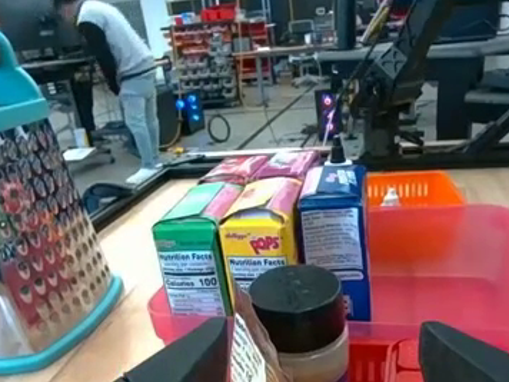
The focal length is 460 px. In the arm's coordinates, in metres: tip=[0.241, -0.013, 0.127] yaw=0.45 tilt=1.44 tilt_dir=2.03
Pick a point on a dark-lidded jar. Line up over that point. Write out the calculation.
Dark-lidded jar: at (302, 371)
Going straight down, the gripper lands: below the image
Error right in the image ≈ -0.010 m
Error up in the image ≈ 0.056 m
Image right, in the arm's axes = (cos(yaw), sin(yaw)) = (cos(0.45), sin(0.45)) = (0.900, 0.435)
Image up, in the arm's axes = (-sin(yaw), cos(yaw)) = (-0.435, 0.900)
Move = error right × image right + error up × image up = -0.010 × (0.900, 0.435) + 0.056 × (-0.435, 0.900) = (-0.033, 0.046) m
New position = tip + move = (0.241, -0.013) + (-0.033, 0.046) = (0.208, 0.033) m
Distance to move = √((-0.033)² + 0.046²) = 0.057 m
Already lined up (within 0.02 m)? 0.057 ≥ 0.02, so no
